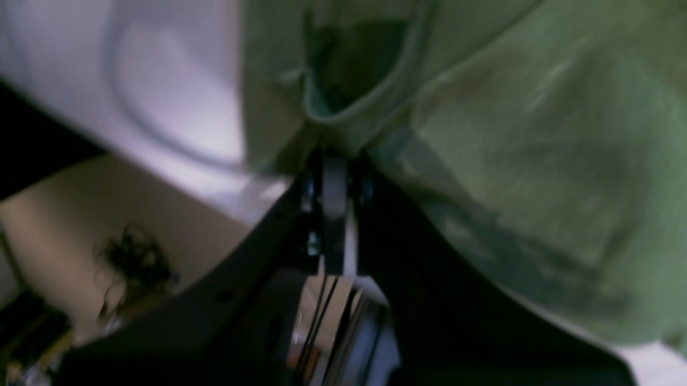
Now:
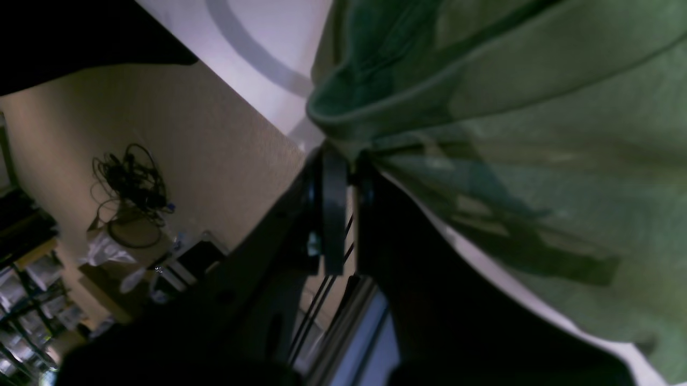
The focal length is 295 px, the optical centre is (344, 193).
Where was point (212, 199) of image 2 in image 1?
[214, 262]
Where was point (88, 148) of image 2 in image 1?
[87, 237]
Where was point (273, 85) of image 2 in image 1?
[197, 168]
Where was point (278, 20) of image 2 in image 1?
[183, 114]
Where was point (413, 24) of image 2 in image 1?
moved
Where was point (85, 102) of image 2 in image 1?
[78, 194]
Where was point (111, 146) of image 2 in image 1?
[110, 230]
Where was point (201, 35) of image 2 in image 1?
[125, 137]
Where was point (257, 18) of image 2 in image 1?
[166, 115]
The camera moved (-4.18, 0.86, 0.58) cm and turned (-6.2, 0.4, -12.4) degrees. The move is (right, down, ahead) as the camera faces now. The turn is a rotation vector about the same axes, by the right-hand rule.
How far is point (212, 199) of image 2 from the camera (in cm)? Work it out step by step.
Match in image 1: (214, 262)
Lens distortion: small
Corrected for the turn = (214, 262) rotated by (6.2, -0.4, 12.4) degrees = (205, 200)
Shift in x = 205 - 212 = -7 px, too small to triangulate
Depth by eye: about 168.9 cm
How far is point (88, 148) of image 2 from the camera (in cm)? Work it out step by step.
Match in image 1: (87, 237)
Lens distortion: small
Corrected for the turn = (87, 237) rotated by (6.2, -0.4, 12.4) degrees = (83, 149)
Shift in x = 83 - 88 = -5 px, too small to triangulate
Depth by eye: about 203.2 cm
